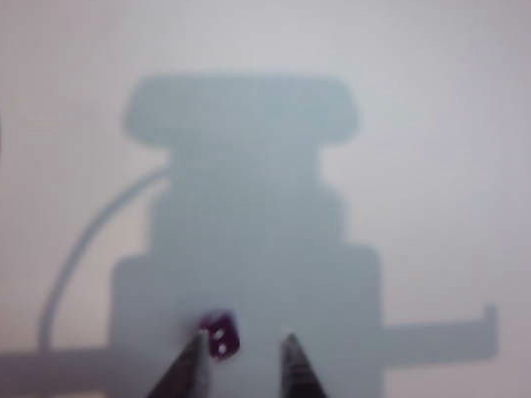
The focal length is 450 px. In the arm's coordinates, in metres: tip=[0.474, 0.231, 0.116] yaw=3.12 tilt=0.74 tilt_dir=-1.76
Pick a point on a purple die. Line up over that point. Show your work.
Purple die: at (221, 337)
Going straight down, the gripper lands at: (235, 293)
Error right in the image ≈ -0.004 m
Error up in the image ≈ -0.013 m
Image right, in the arm's axes = (cos(yaw), sin(yaw)) = (cos(3.12), sin(3.12)) = (-1.000, 0.022)
Image up, in the arm's axes = (-sin(yaw), cos(yaw)) = (-0.022, -1.000)
Move = error right × image right + error up × image up = -0.004 × (-1.000, 0.022) + (-0.013) × (-0.022, -1.000) = (0.004, 0.013) m
New position = tip + move = (0.474, 0.231) + (0.004, 0.013) = (0.478, 0.244) m
Length of the move = √(0.004² + 0.013²) = 0.014 m
Already lined up (within 0.02 m)? 0.014 < 0.02, so yes
